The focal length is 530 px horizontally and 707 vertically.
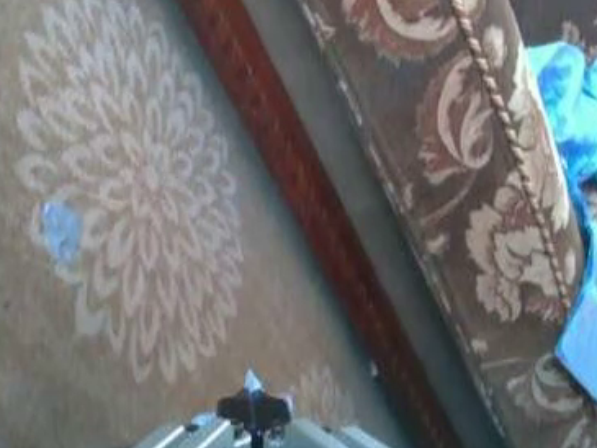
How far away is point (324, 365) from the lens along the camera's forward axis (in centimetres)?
108.9

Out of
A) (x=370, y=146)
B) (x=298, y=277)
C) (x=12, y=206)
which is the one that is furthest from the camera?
(x=298, y=277)

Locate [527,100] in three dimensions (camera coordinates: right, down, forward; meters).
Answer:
(0.314, -0.129, 0.790)

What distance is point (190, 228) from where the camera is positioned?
816 mm

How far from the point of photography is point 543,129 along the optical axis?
2.747 ft

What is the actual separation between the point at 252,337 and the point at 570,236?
0.516 meters

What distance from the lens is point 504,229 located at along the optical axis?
834 mm

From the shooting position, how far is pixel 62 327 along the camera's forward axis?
578mm

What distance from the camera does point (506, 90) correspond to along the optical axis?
75.6 centimetres

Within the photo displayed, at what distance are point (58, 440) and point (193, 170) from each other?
0.402 metres

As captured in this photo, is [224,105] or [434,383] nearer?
[224,105]

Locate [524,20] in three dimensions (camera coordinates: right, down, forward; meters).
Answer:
(0.494, -0.338, 1.259)

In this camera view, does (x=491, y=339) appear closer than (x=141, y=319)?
No

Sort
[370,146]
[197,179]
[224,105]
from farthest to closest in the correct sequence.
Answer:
[224,105], [197,179], [370,146]

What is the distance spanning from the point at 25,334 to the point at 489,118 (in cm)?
62.2

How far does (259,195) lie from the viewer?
3.313 feet

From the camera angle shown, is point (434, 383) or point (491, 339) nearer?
point (491, 339)

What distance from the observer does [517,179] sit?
0.804 m

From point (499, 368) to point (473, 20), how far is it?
46.9 cm

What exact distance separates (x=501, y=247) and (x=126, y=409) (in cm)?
57.5

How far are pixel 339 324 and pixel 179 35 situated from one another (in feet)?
1.877

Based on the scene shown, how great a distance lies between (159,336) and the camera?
2.321 feet

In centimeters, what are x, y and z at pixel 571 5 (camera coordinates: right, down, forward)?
(59.9, -36.3, 127.4)
